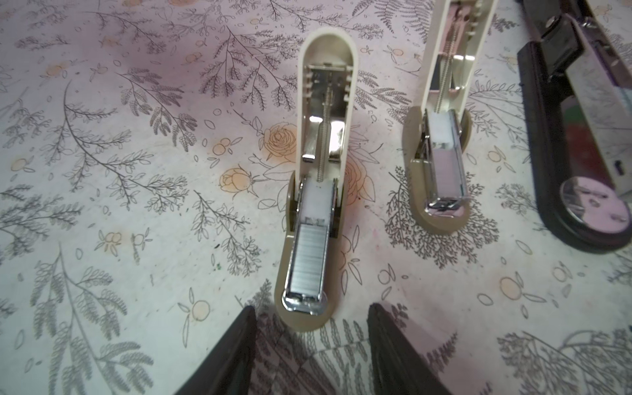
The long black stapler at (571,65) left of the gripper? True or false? false
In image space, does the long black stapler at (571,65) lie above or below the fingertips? The long black stapler at (571,65) appears above the fingertips in the photo.
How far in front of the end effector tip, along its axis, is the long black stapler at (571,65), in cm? The long black stapler at (571,65): 9.3 cm.
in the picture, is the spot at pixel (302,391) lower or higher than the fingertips In the picture, the spot at pixel (302,391) appears lower than the fingertips.
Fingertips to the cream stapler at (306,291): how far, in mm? 13 mm from the fingertips.
